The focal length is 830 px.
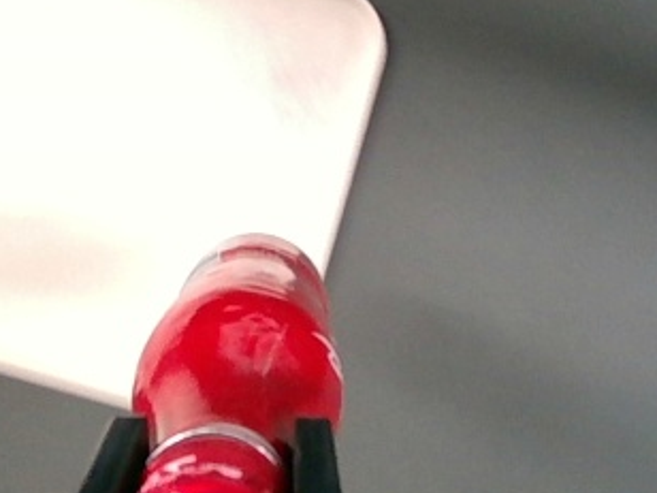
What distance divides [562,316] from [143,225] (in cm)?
25.2

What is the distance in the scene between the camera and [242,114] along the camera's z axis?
472mm

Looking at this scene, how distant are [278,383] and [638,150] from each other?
1.283ft

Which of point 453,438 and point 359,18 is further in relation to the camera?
point 453,438

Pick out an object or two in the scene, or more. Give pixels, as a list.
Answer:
- bottle (231, 417)

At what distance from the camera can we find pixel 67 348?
485 millimetres

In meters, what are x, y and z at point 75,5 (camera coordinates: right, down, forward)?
(-0.146, -0.140, 0.456)

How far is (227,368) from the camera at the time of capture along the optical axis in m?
0.159

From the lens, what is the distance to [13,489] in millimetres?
495

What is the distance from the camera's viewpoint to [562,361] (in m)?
0.506

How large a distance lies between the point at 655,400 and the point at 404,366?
0.497ft

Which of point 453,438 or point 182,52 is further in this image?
point 453,438

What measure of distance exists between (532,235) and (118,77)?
0.259m

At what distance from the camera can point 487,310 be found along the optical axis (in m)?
0.498

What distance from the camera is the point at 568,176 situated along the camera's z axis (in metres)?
0.491

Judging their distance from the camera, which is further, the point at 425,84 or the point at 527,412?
the point at 527,412

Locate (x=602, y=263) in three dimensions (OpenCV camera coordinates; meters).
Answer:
(0.160, 0.009, 0.500)

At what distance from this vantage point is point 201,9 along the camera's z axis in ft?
1.516
